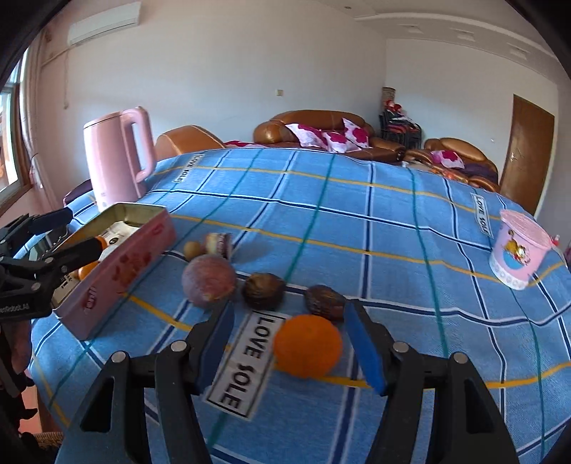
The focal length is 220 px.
**What's the depth of the surface at <290, 265> in this frame (cm)? Answer in JSON.**
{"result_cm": 23.6}

**Tell me how far into the scene the surface at <243, 403> sits, measured from the camera. Measure in cm. Answer in JSON.**
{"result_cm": 11.9}

**Range to the surface at <390, 420> (cm)? Answer in JSON.**
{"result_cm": 4.1}

